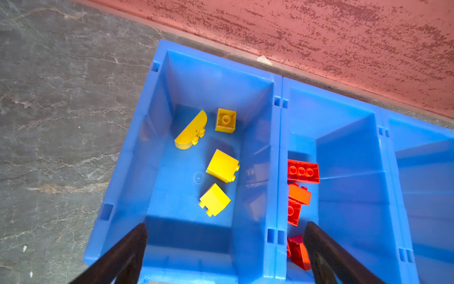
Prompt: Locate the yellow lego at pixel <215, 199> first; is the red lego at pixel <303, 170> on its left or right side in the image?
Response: Right

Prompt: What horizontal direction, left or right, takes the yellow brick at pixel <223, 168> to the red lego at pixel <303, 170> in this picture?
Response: Right

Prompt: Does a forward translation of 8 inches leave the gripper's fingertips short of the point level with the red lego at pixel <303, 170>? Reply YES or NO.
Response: NO

